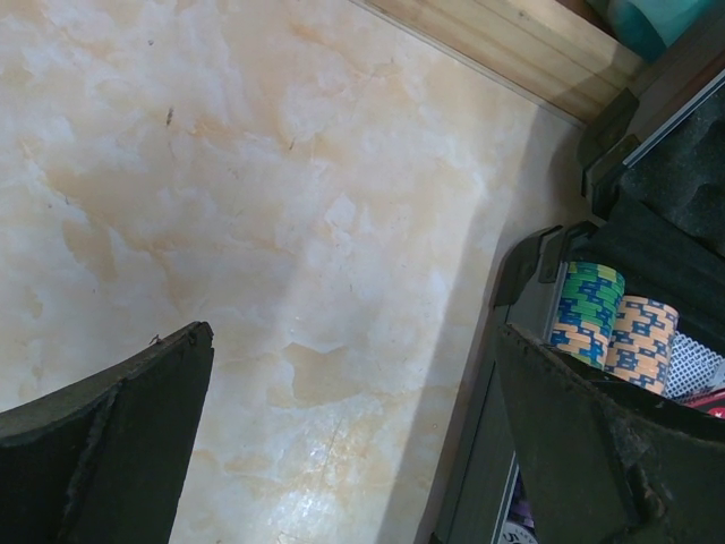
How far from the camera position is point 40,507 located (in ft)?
0.219

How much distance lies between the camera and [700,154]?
0.770ft

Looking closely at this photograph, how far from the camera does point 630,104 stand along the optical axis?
9.18 inches

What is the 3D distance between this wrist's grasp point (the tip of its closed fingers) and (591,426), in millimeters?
75

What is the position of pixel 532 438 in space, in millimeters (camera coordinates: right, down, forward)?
(41, 40, 120)

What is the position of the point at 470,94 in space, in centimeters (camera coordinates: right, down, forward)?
(6.2, -10.3, 28.5)

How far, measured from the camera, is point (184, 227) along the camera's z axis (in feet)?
0.696

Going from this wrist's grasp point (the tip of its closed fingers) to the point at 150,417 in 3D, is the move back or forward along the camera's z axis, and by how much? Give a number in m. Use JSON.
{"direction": "back", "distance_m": 0.047}

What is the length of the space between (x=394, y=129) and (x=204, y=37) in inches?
4.06

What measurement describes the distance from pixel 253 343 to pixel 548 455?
0.469ft

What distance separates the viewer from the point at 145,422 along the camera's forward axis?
100 mm

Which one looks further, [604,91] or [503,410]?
[604,91]

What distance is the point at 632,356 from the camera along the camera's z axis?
25.8 centimetres

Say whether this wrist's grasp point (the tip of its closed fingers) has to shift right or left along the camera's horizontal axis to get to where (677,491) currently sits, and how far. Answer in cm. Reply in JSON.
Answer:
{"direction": "right", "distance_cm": 4.6}

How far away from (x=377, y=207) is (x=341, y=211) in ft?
0.067

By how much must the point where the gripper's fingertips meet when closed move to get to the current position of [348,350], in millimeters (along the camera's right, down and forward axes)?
(-4, 19, 88)

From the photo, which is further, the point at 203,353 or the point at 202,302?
the point at 202,302

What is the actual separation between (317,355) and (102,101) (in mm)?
145

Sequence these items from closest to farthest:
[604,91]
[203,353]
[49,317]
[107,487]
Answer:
[107,487] → [203,353] → [49,317] → [604,91]

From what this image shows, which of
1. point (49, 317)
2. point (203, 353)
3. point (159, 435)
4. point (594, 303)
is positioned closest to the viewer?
point (159, 435)

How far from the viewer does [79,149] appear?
0.650 feet

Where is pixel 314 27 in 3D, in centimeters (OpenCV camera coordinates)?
(-2.5, -12.5, 24.8)

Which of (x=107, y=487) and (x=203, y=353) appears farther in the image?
(x=203, y=353)

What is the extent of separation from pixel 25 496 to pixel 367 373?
0.184 meters

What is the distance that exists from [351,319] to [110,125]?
13.7cm

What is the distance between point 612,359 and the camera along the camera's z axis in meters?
0.262

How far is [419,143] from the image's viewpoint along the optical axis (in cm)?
26.7
